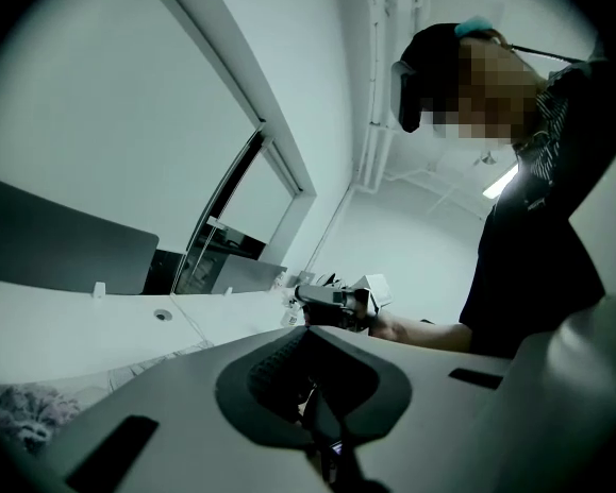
camera depth of pixel x=444, y=305 (feet)	7.0
depth to pixel x=276, y=237 (feet)	5.0
true distance pixel x=304, y=115 to pixel x=403, y=333 (feet)	3.7
distance pixel x=276, y=237 to pixel x=252, y=290 (feet)	2.0
d(pixel x=273, y=289, pixel x=444, y=305) (feet)	9.1
pixel x=442, y=315 behind pixel x=273, y=289 (depth) (feet)	2.3
camera proximity pixel x=403, y=333 vs pixel x=304, y=115	pixel x=403, y=333
